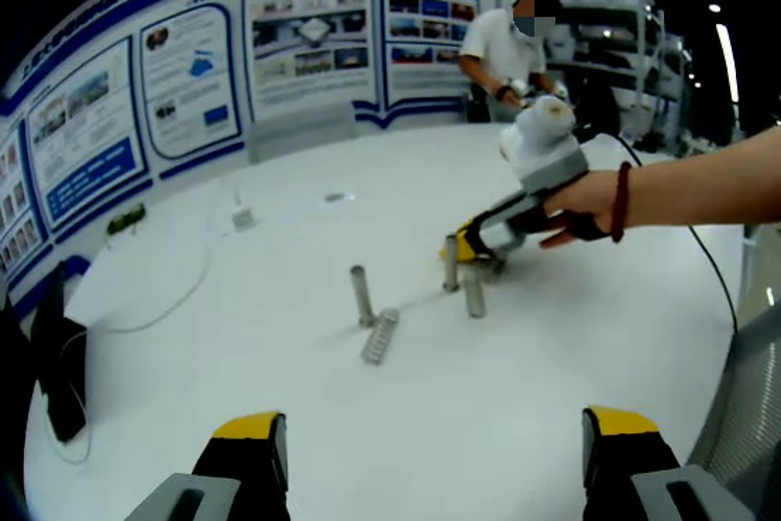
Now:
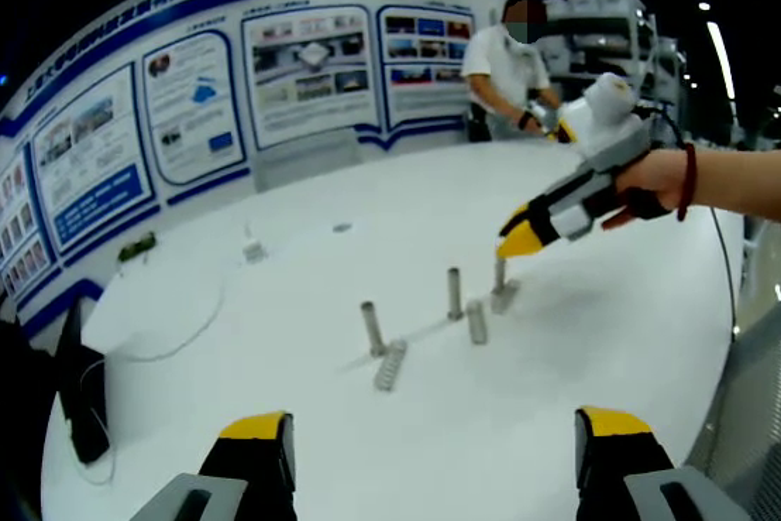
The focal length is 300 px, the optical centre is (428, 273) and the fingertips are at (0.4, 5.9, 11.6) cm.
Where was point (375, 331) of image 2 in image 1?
[365, 299]
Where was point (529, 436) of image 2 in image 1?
[529, 421]
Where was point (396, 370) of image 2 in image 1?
[387, 342]
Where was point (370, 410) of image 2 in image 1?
[358, 383]
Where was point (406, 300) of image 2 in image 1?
[398, 267]
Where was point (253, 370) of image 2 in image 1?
[236, 341]
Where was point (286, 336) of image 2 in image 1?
[272, 305]
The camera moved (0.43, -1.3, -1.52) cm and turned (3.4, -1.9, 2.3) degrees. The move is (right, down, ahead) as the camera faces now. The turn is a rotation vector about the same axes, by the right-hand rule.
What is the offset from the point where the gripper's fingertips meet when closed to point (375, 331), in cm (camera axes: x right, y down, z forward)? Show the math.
In image 1: (365, 299)
Lens distortion: small
Without the rotation = (365, 299) rotated by (-3.4, 1.9, -2.3) degrees = (376, 319)
Shift in y = 319 - 331 = -12 px
Pixels from centre = 319 - 273 = 46 px
Depth = (focal length * move down - pixels from centre * move ahead) / shift = (300 * (-1.3) - 46 * (-1.52)) / (-12) = (-390 - (-69.92)) / (-12) = -320.08 / (-12) = 26.7 cm
Right of the camera ~ -4.9 cm
Down from the camera ~ 5.2 cm
Offset = (right, down, depth) - fingertips = (-4.9, 5.2, 26.7) - (0.4, 5.9, 11.6) = (-5.3, -0.7, 15.1) cm
Would closing now pinch that exact spot? no
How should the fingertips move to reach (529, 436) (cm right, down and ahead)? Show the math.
In image 1: (529, 421)
Lens distortion: too large to triangulate
Depth ~ 19.2 cm
Right of the camera ~ 7.5 cm
Down from the camera ~ 12.2 cm
Offset = (right, down, depth) - fingertips = (7.5, 12.2, 19.2) - (0.4, 5.9, 11.6) = (7.1, 6.3, 7.6) cm
Would closing now pinch that exact spot? no
